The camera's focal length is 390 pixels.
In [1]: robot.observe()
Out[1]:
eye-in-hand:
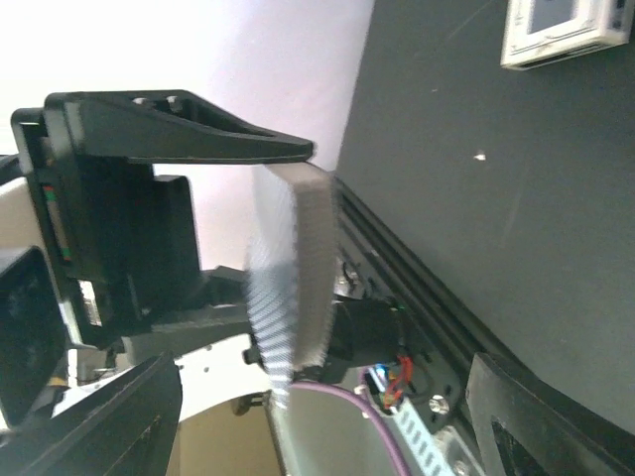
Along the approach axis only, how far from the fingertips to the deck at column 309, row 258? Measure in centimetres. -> The deck at column 309, row 258 is 2.4 centimeters ahead.
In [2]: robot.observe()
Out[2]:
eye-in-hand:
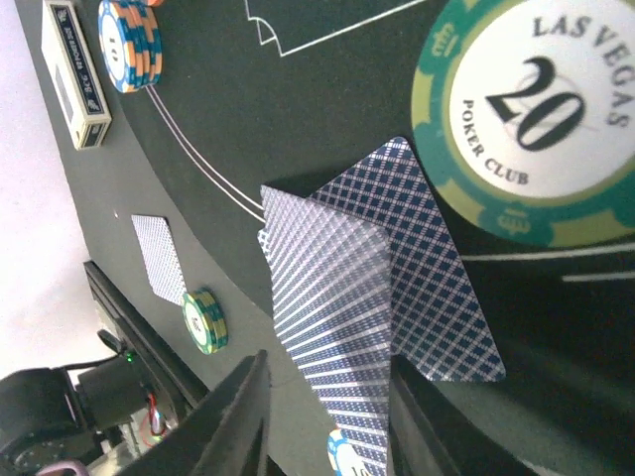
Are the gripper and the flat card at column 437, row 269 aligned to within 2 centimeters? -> no
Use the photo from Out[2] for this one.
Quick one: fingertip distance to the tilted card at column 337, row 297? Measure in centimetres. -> The gap is 2.0 centimeters.
